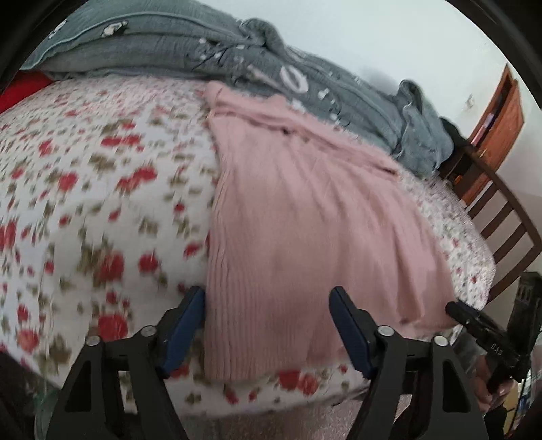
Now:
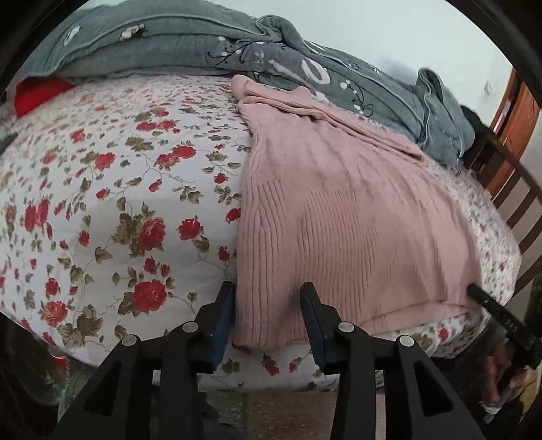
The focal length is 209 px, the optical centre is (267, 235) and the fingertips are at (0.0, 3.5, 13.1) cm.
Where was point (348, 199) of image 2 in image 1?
[317, 224]
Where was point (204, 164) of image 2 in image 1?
[164, 189]
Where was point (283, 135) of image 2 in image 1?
[250, 154]
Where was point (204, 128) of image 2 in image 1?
[169, 144]
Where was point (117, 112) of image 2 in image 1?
[85, 120]
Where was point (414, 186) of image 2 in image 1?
[386, 206]
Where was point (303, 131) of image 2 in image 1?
[272, 147]
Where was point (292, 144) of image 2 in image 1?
[258, 163]
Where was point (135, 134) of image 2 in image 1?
[99, 151]
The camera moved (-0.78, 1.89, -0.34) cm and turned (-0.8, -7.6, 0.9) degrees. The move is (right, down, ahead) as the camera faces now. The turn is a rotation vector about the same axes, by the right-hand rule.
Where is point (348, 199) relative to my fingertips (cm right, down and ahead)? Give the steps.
Match in image 1: (317, 224)
Lens distortion: too large to triangulate
Estimated depth ≈ 15.5 cm
Right of the camera ≈ 6.4 cm
Down from the camera ≈ -2.9 cm
Offset = (right, down, depth) − fingertips = (6.4, -2.9, 15.5) − (0.0, 3.5, 13.1) = (6.4, -6.4, 2.4) cm
Would the fingertips close on that exact spot? no
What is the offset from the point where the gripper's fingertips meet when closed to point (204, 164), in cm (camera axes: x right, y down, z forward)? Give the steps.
Match in image 1: (164, 189)
Lens distortion: significant, but it mostly cancels in the depth
With the camera's turn undone = (164, 189) rotated by (0.8, 7.6, -0.9) degrees = (196, 190)
Disparity in y = 190 − 164 = 26 px
Pixels from centre = 190 − 235 = -45 px
Depth = (focal length × move down − pixels from centre × move ahead) / disparity = (209 × 1.89 − (-45) × (-0.34)) / 26 = (395.01 − 15.3) / 26 = 379.71 / 26 = 14.6 cm
Right of the camera ≈ -4.8 cm
Down from the camera ≈ -5.4 cm
Offset = (right, down, depth) − fingertips = (-4.8, -5.4, 14.6) − (0.0, 3.5, 13.1) = (-4.8, -8.9, 1.5) cm
Would the fingertips close on that exact spot? no
